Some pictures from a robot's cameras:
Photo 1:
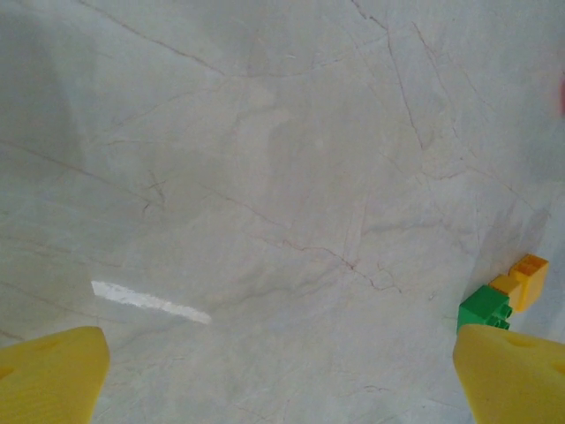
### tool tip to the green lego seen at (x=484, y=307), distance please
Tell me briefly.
21.5 centimetres from the fingertips.

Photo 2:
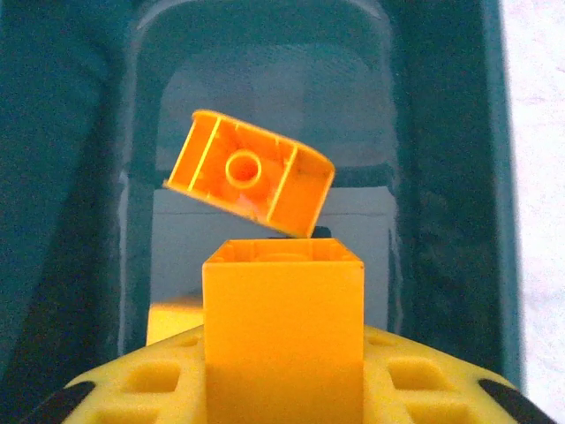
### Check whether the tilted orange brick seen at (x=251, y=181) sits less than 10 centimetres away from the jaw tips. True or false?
true

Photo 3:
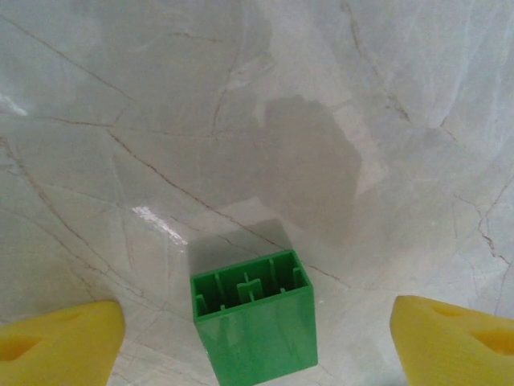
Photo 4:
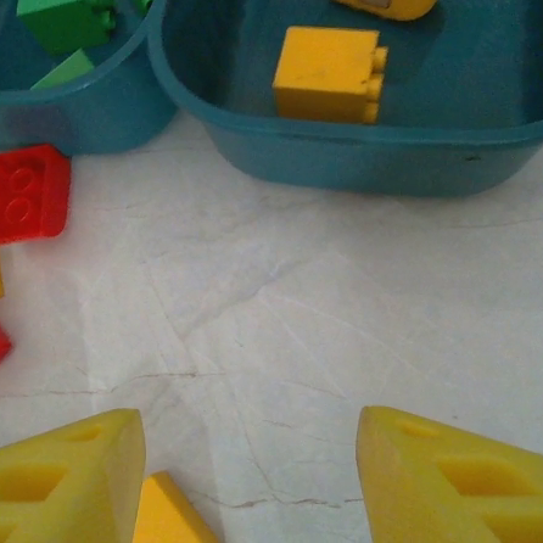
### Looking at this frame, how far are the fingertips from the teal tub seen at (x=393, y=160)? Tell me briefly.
11.0 centimetres, roughly.

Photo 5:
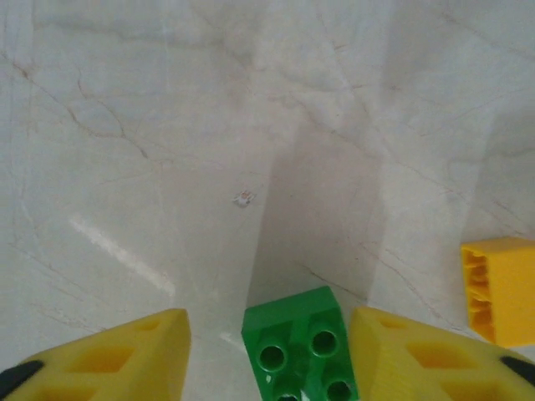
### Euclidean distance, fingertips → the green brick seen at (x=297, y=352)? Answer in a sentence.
It's 1.5 centimetres.

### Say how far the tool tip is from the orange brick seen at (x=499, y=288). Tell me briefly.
About 7.3 centimetres straight-line.

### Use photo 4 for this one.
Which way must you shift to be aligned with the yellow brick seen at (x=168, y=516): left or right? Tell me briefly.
Left, no doubt.

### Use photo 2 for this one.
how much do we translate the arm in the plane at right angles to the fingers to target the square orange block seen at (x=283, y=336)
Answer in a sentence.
Go 0.1 centimetres left and 2.2 centimetres up.

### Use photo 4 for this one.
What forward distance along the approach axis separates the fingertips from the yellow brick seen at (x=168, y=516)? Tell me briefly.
4.3 centimetres from the fingertips.

